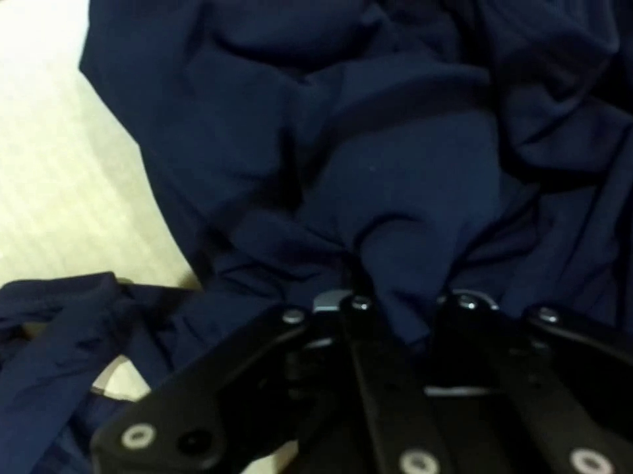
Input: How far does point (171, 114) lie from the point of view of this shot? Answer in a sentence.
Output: Point (171, 114) has a depth from the camera of 154 mm.
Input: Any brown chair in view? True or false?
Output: false
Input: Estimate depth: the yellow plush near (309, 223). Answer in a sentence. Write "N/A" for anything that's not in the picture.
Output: N/A
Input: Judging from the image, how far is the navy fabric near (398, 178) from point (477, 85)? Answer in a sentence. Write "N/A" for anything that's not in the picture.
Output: The Euclidean distance from the navy fabric near (398, 178) to point (477, 85) measures 44 mm.
